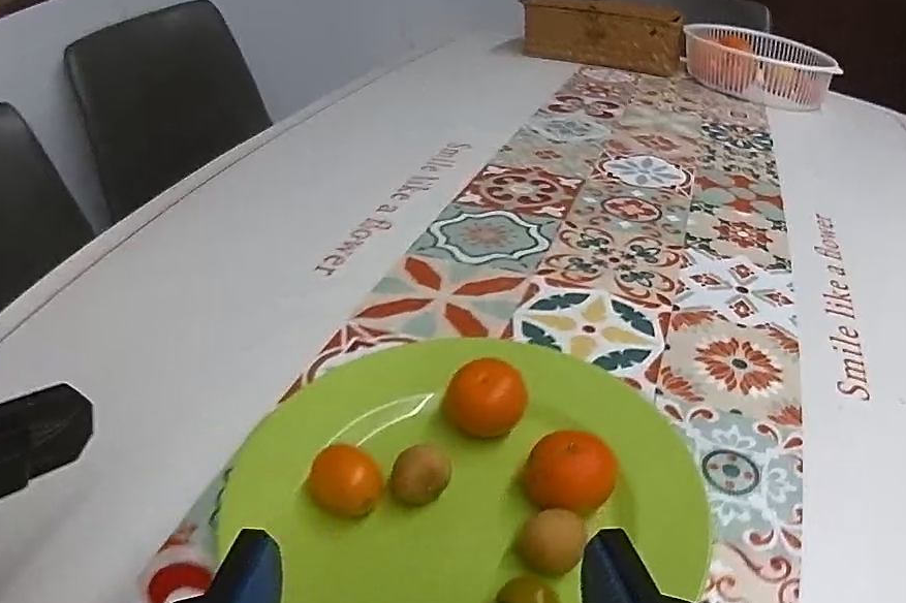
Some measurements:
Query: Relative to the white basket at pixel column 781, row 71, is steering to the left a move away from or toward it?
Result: Away from
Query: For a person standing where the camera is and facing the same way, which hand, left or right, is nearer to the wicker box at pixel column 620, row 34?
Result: Right
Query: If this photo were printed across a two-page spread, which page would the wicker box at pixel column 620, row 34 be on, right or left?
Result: Right
